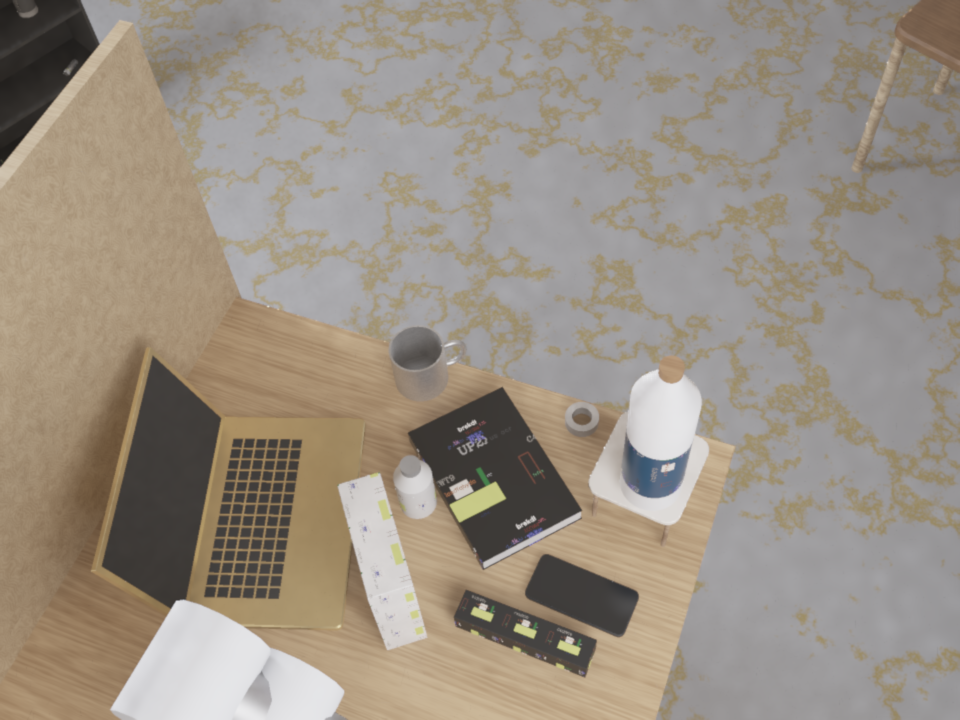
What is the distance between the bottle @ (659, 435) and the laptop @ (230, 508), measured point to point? 0.70 meters
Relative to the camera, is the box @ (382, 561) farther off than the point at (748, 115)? no
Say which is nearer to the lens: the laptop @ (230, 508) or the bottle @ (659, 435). the bottle
